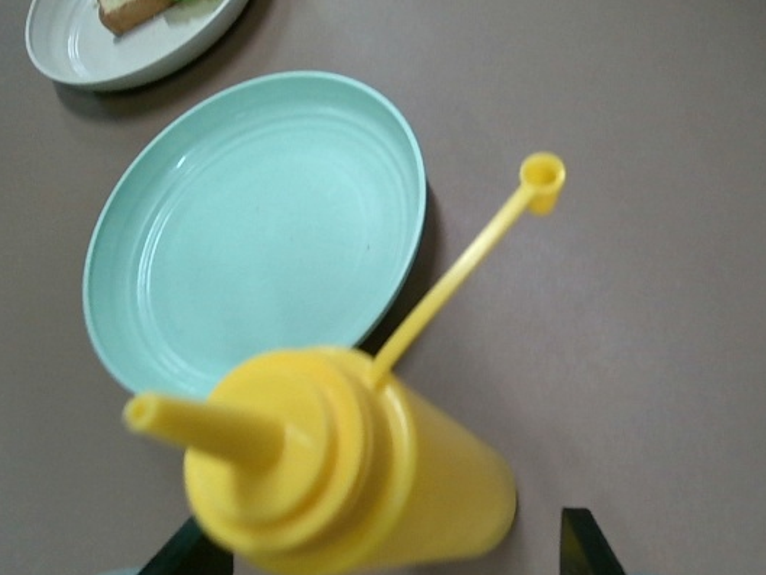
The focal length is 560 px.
**In the end effector's frame, what displacement reaches the mint green plate at column 258, row 232? Answer in a sentence.**
The displacement from the fingertips to the mint green plate at column 258, row 232 in the end-effector frame is 3.5 inches left, 3.5 inches up and 6.4 inches forward.

**Along the gripper frame's vertical axis, how far is the yellow squeeze bottle at column 323, row 471 from where the gripper points? Answer in a sentence.**
Relative to where the jaws point in the wrist view, the yellow squeeze bottle at column 323, row 471 is 1.6 inches up.

**Measure the sideways offset of the yellow squeeze bottle at column 323, row 471 from the jaws. Answer in a sentence.**
To be in line with the yellow squeeze bottle at column 323, row 471, the fingertips should slide 0.4 inches left.

